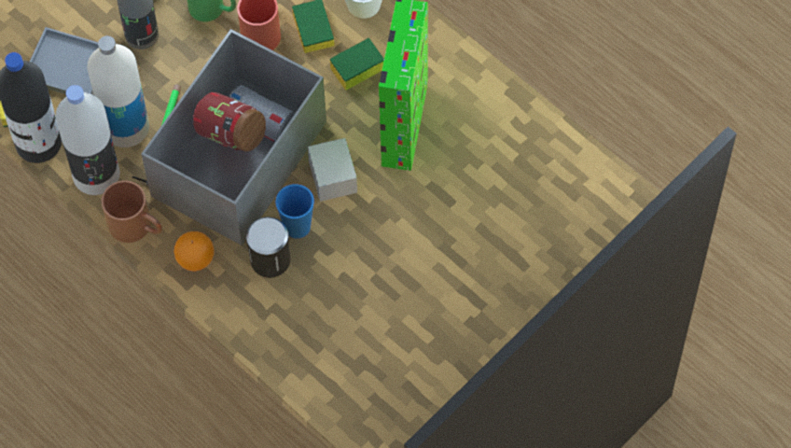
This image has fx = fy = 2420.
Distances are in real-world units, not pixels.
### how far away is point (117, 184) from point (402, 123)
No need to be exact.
Around 0.5 m.

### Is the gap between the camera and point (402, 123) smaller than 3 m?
No.

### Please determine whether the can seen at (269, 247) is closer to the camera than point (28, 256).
Yes.

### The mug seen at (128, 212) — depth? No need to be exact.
Around 4.5 m.

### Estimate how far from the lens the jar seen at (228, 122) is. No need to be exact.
Around 4.3 m.

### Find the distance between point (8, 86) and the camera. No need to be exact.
Around 4.3 m.

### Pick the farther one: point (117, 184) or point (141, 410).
Point (141, 410).

